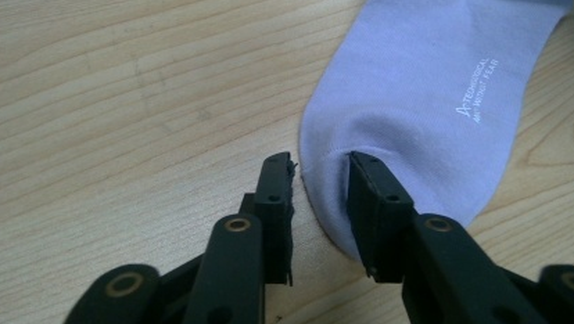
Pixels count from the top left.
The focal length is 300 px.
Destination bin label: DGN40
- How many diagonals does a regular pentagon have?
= A regular pentagon has five diagonals.
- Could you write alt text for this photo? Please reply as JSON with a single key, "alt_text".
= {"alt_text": "Black gripper jaws reaching toward a lavender-blue piece of fabric on a pale wood-grain surface"}
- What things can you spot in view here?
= A sock-like cloth, black gripper jaws, a wood-grain surface
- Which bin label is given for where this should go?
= DGN40
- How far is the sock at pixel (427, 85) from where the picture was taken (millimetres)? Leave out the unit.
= 129
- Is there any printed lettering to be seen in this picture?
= Yes, there is small white lettering printed on the fabric.
